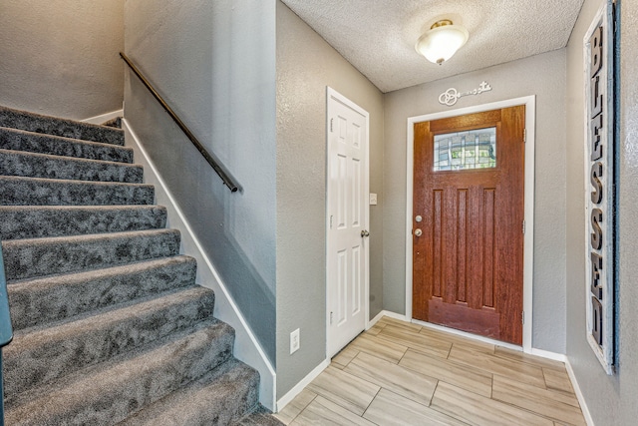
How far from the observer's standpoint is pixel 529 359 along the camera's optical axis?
6.92 ft

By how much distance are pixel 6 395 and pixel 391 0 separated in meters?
2.63

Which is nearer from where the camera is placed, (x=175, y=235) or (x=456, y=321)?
(x=175, y=235)

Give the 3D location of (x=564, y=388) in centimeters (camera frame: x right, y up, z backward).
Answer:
(159, -113, -179)

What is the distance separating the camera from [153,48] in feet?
7.88

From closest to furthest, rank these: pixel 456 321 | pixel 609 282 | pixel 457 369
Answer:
pixel 609 282
pixel 457 369
pixel 456 321

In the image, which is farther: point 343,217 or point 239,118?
point 343,217

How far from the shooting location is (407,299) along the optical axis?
2744mm

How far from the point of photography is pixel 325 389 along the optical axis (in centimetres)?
180

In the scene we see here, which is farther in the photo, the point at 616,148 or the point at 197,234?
the point at 197,234

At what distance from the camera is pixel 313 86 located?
1.88m

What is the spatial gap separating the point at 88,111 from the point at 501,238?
175 inches

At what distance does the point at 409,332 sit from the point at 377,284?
51cm

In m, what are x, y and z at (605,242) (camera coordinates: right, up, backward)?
(1.21, -0.13, -1.17)

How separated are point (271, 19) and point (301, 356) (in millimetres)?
2060

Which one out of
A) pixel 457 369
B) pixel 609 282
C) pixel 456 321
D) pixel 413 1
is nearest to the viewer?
pixel 609 282

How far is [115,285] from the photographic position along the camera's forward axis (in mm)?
1608

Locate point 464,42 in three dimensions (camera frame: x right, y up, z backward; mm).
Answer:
(958, 1126, -1830)

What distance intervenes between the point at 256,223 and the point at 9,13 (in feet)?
10.7

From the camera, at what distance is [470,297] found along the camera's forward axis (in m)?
2.43

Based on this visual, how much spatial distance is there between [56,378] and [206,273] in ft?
2.84

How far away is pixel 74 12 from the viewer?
2.92 m

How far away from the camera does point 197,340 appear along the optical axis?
1.59 metres
